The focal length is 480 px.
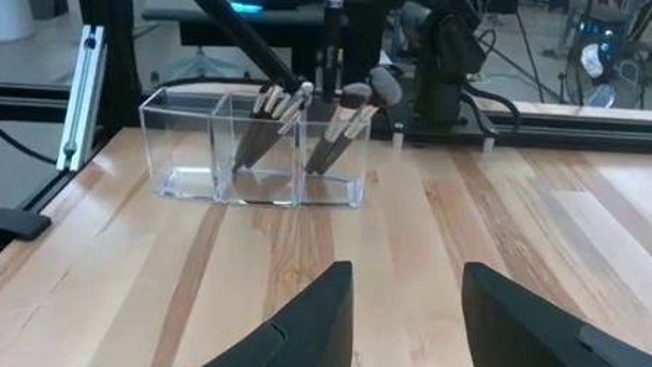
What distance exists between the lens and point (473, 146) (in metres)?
0.544

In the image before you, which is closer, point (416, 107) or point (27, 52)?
point (416, 107)

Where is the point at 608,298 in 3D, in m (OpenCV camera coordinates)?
(0.200, 0.082, 0.320)

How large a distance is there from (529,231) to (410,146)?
0.182 m

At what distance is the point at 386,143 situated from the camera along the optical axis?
0.540m

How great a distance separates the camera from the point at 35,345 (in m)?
0.269

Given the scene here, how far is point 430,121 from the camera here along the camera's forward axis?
0.542 m

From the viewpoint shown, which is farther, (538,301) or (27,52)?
(27,52)

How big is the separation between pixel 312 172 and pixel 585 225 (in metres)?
0.246

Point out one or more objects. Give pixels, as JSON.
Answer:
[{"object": "clear tray", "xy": [256, 147]}]

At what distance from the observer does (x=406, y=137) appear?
1.759 feet

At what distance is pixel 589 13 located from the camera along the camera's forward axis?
3.474 m

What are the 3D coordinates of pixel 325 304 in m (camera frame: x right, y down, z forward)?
(0.000, 0.021, 0.082)

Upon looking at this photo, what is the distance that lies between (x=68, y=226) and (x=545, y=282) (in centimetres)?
35.6

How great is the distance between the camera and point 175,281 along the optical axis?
32.1cm

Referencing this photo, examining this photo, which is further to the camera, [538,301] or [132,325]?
[132,325]

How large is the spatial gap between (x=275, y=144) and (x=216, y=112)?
51 millimetres

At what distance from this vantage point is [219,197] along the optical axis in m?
0.412
